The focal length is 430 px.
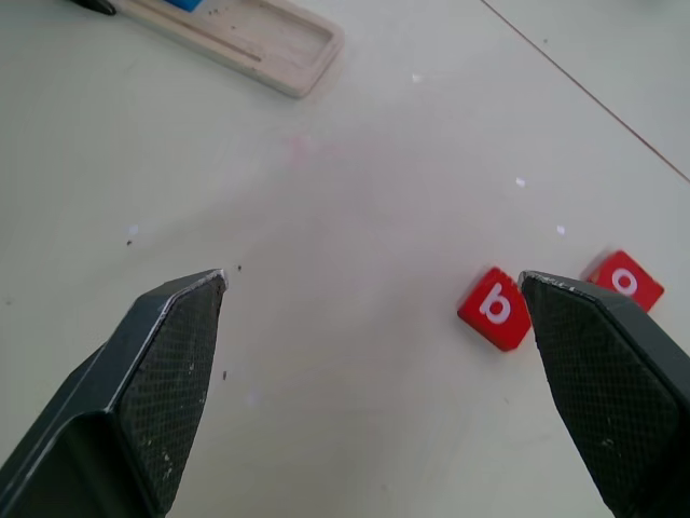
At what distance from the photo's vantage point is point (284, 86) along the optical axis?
0.810ft

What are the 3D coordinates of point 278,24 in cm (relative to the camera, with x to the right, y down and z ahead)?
(-3.8, -14.8, 26.6)

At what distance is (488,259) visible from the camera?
0.214 meters

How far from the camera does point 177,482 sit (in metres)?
0.071

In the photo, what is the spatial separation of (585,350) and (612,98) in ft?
0.877

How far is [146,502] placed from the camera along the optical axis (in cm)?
6.2

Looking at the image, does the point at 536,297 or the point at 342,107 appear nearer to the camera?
the point at 536,297

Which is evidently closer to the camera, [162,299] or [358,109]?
[162,299]

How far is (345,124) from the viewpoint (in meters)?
0.240

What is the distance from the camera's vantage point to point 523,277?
0.106 meters

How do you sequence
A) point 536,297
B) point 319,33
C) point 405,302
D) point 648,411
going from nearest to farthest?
point 648,411 < point 536,297 < point 405,302 < point 319,33

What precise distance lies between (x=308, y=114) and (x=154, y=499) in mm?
213

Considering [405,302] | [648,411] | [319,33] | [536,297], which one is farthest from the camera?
[319,33]

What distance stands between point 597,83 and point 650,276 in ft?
0.463

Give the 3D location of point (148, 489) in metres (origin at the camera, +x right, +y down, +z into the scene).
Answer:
(-0.028, 0.034, 0.063)

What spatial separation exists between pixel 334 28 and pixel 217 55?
7.7 cm

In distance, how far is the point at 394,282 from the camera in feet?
0.666

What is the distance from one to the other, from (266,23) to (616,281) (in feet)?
0.819

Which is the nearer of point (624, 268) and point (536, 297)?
point (536, 297)

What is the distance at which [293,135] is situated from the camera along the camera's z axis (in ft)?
0.763

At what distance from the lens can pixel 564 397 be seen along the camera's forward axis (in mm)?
82

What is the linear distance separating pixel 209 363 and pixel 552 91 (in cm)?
27.6

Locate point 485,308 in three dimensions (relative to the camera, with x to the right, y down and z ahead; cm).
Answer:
(6.9, 2.4, 20.1)
